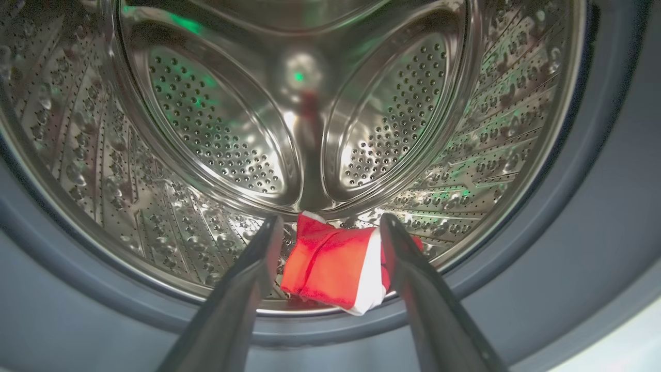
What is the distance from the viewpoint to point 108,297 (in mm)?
184

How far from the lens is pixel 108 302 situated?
182mm

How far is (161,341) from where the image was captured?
0.588 ft

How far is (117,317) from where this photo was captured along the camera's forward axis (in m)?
0.178

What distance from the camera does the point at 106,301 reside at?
181mm

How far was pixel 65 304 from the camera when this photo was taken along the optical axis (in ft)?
0.538

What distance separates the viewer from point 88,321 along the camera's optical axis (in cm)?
16.6

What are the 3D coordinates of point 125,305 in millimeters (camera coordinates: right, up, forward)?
(-156, -80, 186)

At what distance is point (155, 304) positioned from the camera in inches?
7.79

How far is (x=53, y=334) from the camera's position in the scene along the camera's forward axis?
0.484 ft
